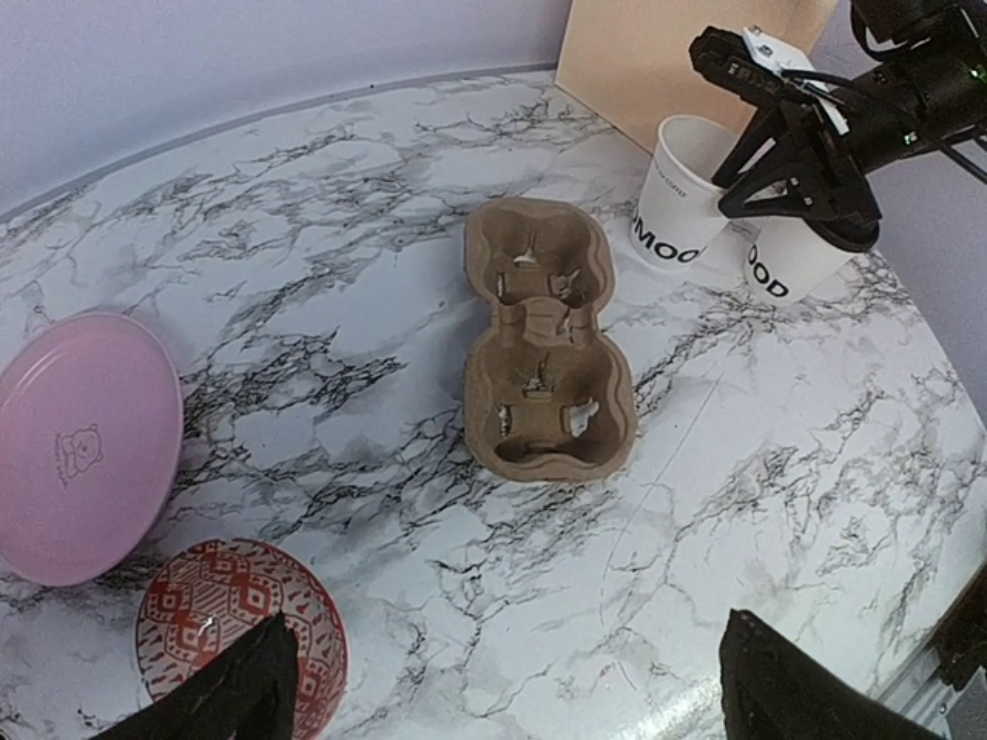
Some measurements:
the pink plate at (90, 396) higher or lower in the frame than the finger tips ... Higher.
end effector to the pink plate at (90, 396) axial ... 0.204m.
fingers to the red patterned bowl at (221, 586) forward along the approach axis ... 0.118m.
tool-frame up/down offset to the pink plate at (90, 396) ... 0.049m down.
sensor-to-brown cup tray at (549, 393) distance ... 0.351m.
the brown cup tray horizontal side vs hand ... Right.
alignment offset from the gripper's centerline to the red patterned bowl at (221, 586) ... 0.163m to the left and 0.126m down.
